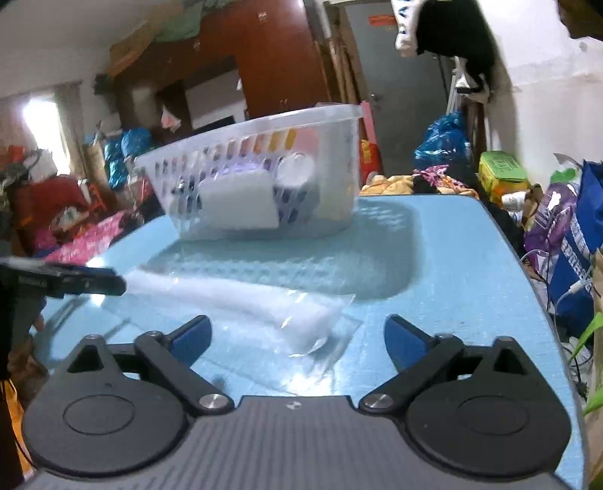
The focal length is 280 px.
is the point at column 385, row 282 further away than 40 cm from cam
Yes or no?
no
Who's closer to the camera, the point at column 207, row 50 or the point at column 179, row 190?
point at column 179, row 190
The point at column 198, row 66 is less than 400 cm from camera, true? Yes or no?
yes
